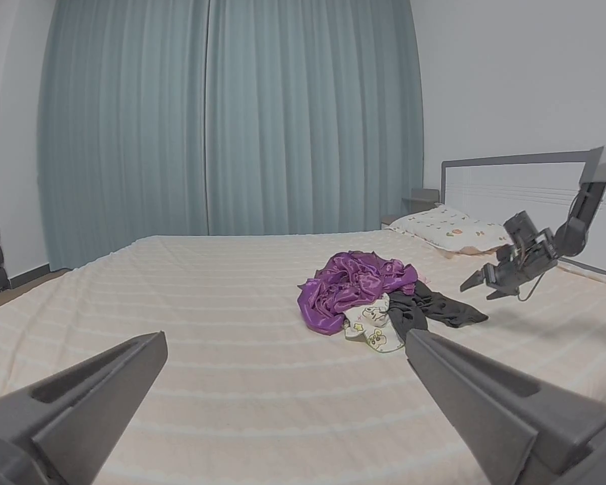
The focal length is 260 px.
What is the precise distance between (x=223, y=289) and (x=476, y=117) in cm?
163.1

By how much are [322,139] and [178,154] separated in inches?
42.64

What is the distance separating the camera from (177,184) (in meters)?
1.787

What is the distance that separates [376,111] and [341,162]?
0.494 meters

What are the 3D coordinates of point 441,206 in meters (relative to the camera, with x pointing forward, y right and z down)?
(1.615, 0.920, -0.215)

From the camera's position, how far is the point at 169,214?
183.4cm

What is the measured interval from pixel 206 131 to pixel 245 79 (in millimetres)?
485

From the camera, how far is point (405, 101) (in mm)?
1830

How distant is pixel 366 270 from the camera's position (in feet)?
2.394

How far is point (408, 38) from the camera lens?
168.1 centimetres

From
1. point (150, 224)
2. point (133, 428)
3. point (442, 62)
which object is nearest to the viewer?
point (133, 428)

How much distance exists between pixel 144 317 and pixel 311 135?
162.5cm

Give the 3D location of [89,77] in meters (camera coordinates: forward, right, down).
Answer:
(1.474, -1.758, -1.318)

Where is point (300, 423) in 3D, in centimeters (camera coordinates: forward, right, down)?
(34.9, 0.0, 26.6)

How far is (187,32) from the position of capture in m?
1.494

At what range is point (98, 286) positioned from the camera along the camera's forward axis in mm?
740

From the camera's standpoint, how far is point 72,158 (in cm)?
162.8

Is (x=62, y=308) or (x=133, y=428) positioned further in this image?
(x=62, y=308)

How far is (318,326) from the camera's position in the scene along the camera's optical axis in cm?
58.9

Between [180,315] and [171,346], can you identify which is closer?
[171,346]

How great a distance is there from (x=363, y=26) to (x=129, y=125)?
202.7cm

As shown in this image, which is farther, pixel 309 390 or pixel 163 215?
pixel 163 215

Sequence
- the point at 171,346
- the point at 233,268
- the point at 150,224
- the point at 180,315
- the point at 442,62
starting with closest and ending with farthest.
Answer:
the point at 171,346 → the point at 180,315 → the point at 233,268 → the point at 442,62 → the point at 150,224
